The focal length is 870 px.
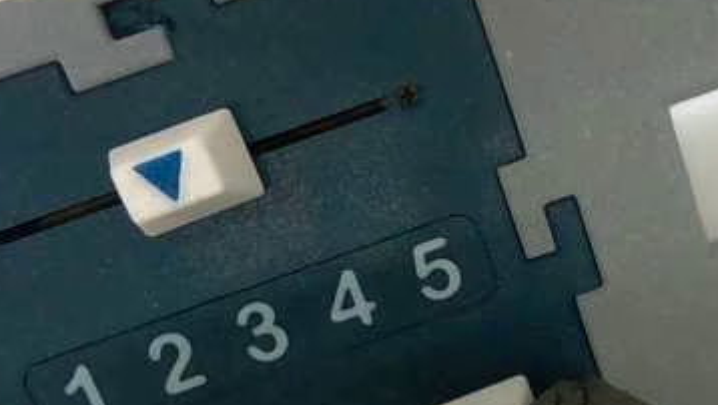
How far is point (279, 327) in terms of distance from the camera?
145mm

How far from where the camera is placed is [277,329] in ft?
0.48

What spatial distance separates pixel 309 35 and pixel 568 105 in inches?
1.64

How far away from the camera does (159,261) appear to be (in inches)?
5.70

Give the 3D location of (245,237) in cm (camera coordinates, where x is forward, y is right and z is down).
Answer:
(14.4, -1.7, 0.6)

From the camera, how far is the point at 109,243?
0.476 feet

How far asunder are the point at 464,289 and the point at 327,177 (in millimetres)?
28

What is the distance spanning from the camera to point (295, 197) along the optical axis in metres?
0.14

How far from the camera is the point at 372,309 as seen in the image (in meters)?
0.14

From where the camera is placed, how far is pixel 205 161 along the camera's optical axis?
0.13 metres

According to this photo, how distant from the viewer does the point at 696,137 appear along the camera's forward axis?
137 millimetres

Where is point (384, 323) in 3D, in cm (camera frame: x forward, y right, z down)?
(14.4, 0.5, 2.0)

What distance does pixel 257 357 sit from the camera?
146 millimetres

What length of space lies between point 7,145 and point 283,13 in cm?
4.6

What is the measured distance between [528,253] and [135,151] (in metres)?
0.06

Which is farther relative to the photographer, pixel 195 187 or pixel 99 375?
pixel 99 375

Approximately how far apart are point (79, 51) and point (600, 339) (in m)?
0.09

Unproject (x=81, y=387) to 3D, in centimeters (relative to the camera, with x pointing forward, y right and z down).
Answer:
(14.9, -4.4, 3.0)
